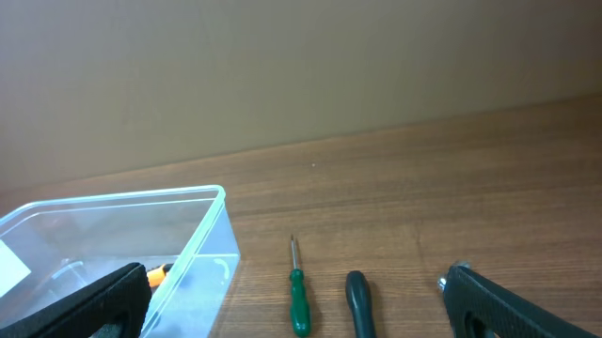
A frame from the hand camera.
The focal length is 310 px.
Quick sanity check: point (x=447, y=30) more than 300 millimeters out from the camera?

yes

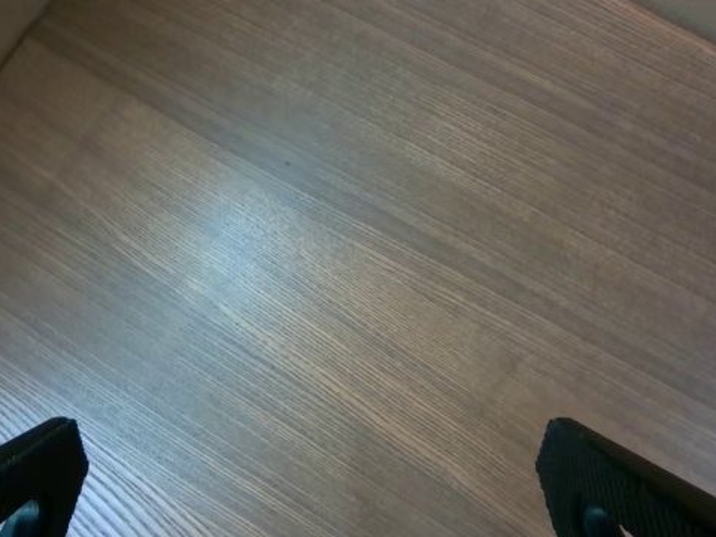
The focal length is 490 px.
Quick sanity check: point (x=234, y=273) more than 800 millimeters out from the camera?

no

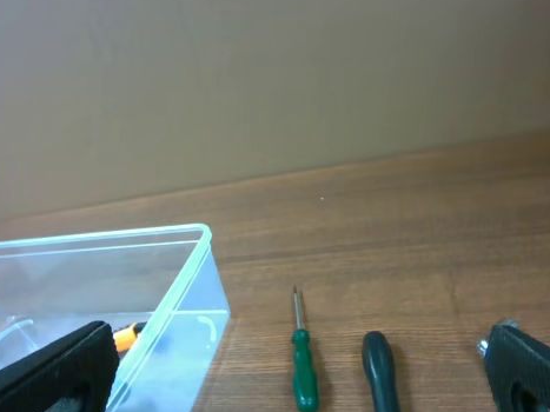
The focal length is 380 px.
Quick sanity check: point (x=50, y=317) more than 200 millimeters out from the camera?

yes

